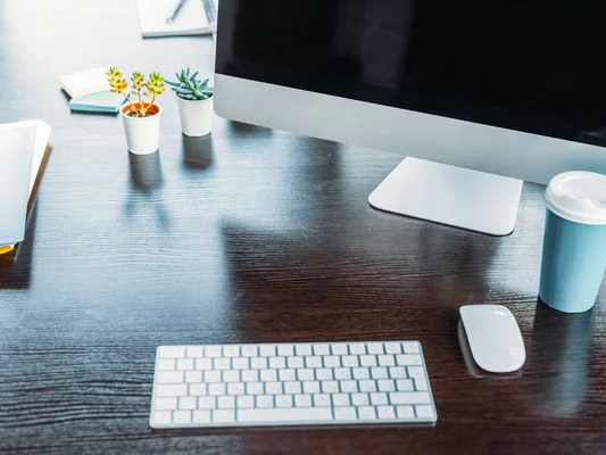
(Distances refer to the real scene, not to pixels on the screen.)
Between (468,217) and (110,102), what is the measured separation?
25.6 inches

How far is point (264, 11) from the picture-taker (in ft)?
3.20

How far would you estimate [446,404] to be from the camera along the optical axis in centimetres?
75

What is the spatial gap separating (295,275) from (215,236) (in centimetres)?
14

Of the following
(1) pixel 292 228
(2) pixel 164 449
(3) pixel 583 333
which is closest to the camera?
(2) pixel 164 449

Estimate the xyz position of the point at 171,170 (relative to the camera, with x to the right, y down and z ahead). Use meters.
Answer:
(-0.20, -0.09, 1.13)

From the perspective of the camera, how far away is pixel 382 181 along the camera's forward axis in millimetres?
1104

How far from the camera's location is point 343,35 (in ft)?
3.10

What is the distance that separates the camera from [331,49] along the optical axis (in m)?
0.96

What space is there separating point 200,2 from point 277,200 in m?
0.81

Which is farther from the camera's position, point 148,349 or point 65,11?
point 65,11

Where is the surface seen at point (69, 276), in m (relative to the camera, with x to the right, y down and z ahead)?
(-0.29, 0.06, 0.91)

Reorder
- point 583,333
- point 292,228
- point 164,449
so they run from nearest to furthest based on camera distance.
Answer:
1. point 164,449
2. point 583,333
3. point 292,228

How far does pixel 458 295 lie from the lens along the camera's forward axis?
2.96ft

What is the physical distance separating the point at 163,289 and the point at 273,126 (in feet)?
0.97

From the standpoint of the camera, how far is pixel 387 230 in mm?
1010

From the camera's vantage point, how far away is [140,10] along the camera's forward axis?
1670 mm

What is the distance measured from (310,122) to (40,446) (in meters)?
0.54

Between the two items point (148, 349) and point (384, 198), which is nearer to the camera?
point (148, 349)

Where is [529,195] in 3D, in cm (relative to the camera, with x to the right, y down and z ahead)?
(33, -5, 109)

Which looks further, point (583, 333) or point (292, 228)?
point (292, 228)

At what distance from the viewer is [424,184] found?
42.2 inches

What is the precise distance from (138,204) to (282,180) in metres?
0.22
